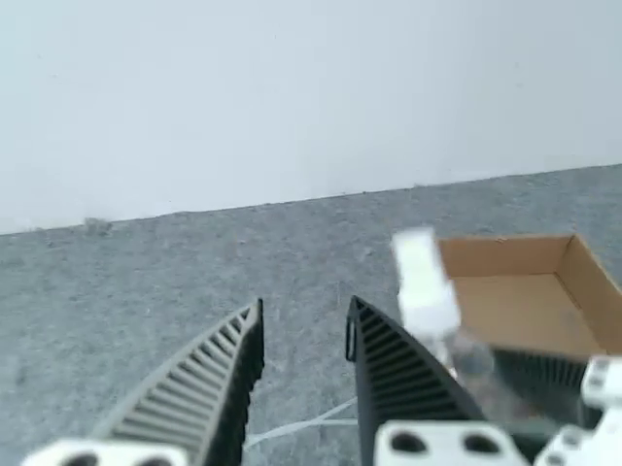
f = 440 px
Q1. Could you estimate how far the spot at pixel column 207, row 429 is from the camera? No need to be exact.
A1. 8 cm

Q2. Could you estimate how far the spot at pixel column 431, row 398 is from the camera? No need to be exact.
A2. 8 cm

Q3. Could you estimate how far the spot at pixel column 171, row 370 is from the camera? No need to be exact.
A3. 9 cm

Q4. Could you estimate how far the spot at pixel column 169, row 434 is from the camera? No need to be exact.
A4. 8 cm

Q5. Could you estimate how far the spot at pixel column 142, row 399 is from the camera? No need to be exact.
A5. 9 cm

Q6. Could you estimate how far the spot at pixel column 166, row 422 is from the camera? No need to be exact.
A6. 8 cm

